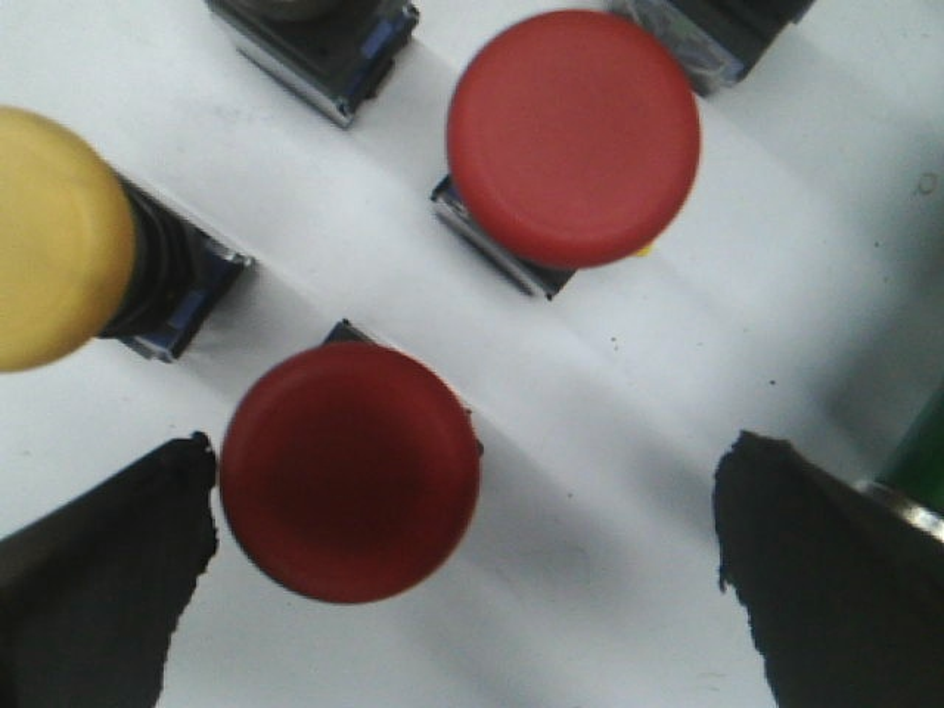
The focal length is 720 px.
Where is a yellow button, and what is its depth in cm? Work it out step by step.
Location: (67, 221)
Edges: (67, 130), (67, 353)
Span in the image = 353 - 130 = 223 px
True span ~ 3.2 cm
Distance from the camera = focal length * true span / span in the image = 720 * 3.2 / 223 = 10.3 cm
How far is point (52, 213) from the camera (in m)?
0.102
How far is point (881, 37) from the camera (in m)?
0.188
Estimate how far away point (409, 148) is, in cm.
18.0
